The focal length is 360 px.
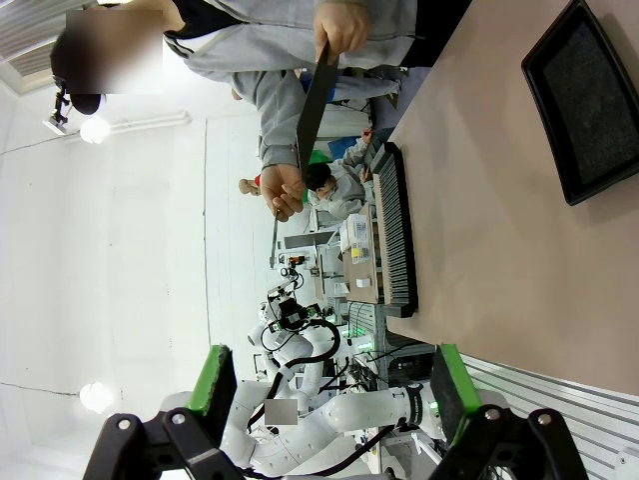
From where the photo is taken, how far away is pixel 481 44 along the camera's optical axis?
1.585 ft

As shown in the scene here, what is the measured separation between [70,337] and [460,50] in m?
6.227

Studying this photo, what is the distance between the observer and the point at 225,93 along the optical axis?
203.83 inches

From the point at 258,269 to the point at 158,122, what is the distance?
301.0cm

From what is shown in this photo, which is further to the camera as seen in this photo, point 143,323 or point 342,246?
point 143,323

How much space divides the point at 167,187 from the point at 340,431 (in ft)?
17.453

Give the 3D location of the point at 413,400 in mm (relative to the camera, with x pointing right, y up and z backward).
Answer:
(272, -447, -971)

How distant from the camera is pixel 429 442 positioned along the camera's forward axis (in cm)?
104.4

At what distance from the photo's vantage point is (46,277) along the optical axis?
14.884 feet

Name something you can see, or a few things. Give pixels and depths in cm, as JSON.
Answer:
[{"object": "black tray", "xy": [589, 100], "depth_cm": 27.7}]

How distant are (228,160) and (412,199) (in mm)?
5129

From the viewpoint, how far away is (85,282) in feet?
16.068

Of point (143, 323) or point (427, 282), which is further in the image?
point (143, 323)

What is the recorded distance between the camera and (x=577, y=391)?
16.99 inches

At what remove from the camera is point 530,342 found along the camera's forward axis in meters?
0.437

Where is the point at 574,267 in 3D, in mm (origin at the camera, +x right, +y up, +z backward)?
(296, -23, -348)

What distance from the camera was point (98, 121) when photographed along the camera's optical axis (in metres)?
3.246

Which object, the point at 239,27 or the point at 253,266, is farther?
the point at 253,266
